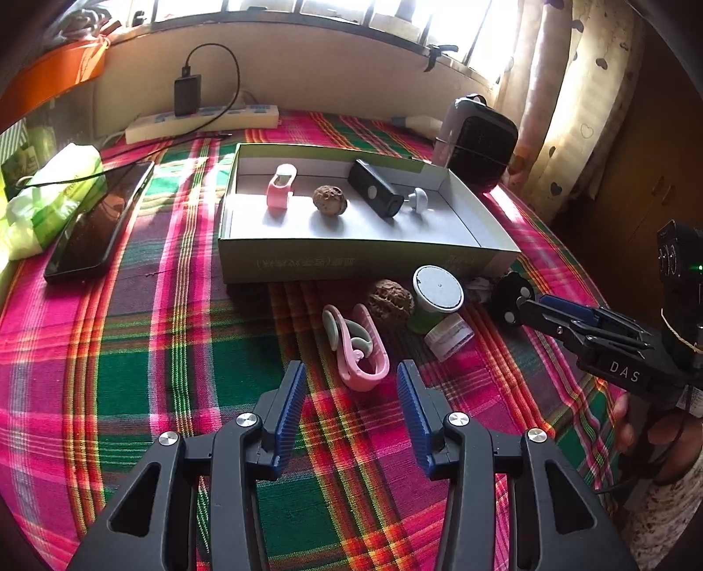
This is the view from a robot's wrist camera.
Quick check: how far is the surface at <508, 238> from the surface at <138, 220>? around 33.3 cm
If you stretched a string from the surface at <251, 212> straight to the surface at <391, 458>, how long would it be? around 19.7 cm
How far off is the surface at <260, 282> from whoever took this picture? around 16.1 cm
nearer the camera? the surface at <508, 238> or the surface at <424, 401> the surface at <424, 401>
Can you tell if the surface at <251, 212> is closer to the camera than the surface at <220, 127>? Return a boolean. true
